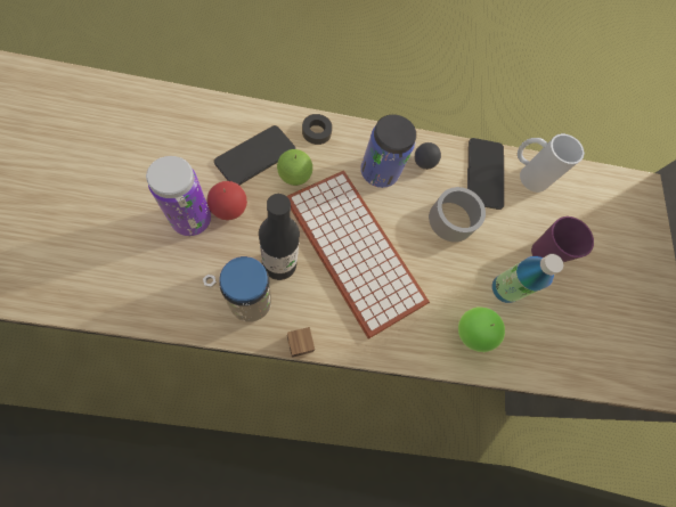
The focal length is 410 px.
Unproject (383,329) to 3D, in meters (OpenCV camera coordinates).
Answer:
(0.078, 0.130, 0.698)

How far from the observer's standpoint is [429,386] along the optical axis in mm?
1376

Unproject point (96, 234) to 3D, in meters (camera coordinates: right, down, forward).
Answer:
(-0.415, -0.033, 0.706)

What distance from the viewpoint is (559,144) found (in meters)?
0.801

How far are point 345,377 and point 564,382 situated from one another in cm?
75.8

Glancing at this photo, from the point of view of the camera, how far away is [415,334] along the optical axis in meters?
0.715

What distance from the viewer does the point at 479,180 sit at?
836mm

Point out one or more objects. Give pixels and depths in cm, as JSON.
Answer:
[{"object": "cup", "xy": [567, 237], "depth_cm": 77.9}, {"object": "phone", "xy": [253, 155], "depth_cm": 79.0}, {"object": "mug", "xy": [548, 162], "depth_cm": 77.6}]

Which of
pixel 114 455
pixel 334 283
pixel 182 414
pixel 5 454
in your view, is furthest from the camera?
pixel 182 414

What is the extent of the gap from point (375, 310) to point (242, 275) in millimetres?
249

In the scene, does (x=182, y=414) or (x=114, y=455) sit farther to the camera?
(x=182, y=414)

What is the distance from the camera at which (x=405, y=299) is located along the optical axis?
2.365 ft

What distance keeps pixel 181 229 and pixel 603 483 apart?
1534 millimetres

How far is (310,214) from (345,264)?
4.50 inches

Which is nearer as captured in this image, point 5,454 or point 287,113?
point 5,454

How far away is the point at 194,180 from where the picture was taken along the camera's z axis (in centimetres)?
61.5

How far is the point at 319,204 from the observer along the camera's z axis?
0.764m

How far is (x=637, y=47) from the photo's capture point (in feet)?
6.920
